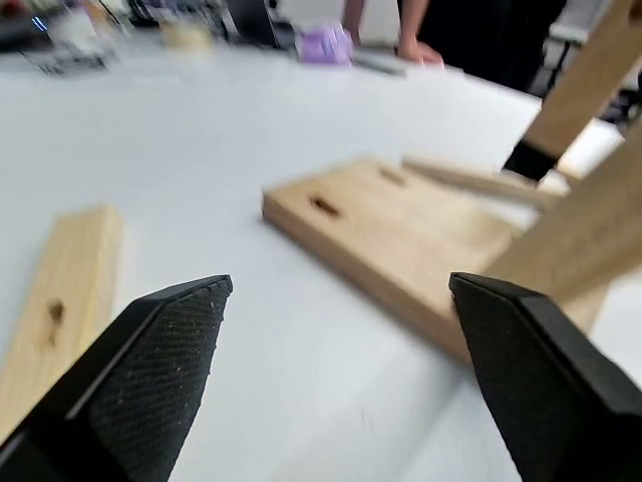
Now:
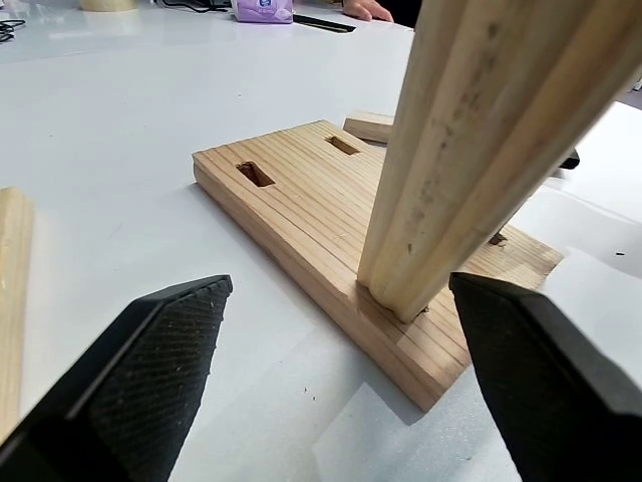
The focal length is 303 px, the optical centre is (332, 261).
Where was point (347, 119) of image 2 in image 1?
[404, 159]
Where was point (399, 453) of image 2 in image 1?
out of view
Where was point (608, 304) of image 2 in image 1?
out of view
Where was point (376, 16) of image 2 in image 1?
[428, 60]
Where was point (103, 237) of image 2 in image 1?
[183, 255]
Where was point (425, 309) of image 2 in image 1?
hidden
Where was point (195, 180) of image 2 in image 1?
[262, 207]
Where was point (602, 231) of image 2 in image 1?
out of view
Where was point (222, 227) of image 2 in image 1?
[286, 254]
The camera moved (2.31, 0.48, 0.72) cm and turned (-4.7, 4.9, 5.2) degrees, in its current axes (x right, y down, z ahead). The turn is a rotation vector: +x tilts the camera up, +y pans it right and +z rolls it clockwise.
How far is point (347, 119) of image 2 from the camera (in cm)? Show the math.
In image 1: (404, 159)
Lens distortion: small
With the camera's turn undone = (404, 159) rotated by (4.7, -4.9, -5.2) degrees = (368, 127)
Disparity in x = 368 - 347 = 21 px
Pixels from centre = 368 - 332 = 36 px
Depth = (focal length * move right - pixels from centre * move ahead) / disparity = (303 * 2.31 - 36 * 0.72) / 21 = (699.93 - 25.92) / 21 = 674.01 / 21 = 32.1 cm
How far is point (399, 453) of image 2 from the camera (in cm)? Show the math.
In image 1: out of view, so can't triangulate
Depth by eye: about 12.7 cm
